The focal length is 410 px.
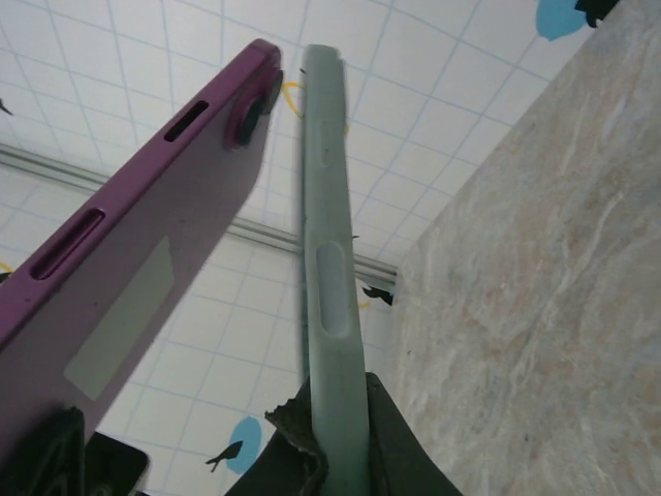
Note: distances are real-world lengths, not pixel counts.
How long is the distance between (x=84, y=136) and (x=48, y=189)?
0.156 metres

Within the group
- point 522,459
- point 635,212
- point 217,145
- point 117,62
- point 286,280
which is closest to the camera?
point 217,145

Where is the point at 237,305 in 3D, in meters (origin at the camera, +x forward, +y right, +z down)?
(0.756, -0.182, 0.106)

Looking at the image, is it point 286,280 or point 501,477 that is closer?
point 501,477

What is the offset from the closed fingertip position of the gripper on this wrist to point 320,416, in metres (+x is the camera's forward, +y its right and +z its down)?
(-0.027, -0.004, -0.006)

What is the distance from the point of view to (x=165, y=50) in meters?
0.521

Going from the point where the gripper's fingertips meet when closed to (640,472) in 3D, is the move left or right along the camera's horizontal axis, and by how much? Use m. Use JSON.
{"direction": "right", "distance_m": 0.160}

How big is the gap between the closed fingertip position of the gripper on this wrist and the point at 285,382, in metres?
0.654

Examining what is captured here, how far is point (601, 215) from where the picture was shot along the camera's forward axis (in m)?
0.297

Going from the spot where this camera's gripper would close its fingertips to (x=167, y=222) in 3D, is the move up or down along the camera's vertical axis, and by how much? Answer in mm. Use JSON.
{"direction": "up", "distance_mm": 41}

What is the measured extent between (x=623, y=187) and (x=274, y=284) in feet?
2.015

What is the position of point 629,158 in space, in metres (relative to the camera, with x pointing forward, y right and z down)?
(0.287, 0.212, -0.065)

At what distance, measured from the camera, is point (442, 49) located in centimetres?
44.7

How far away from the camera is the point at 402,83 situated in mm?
493

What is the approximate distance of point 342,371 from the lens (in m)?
0.071

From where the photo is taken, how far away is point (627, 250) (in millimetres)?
265

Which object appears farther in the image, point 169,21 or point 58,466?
point 169,21

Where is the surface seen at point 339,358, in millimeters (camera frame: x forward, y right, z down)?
(72, 1, 19)

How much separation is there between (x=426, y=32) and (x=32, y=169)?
74.7cm

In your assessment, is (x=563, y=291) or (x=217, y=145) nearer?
(x=217, y=145)

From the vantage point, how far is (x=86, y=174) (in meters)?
0.770

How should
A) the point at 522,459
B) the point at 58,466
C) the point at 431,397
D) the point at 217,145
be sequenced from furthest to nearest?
the point at 431,397
the point at 522,459
the point at 217,145
the point at 58,466

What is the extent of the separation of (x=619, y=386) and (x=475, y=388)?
0.165 meters

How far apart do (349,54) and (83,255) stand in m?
0.467

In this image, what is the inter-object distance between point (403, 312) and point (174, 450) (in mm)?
423

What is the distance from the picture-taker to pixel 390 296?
2.787ft

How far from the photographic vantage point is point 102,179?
772mm
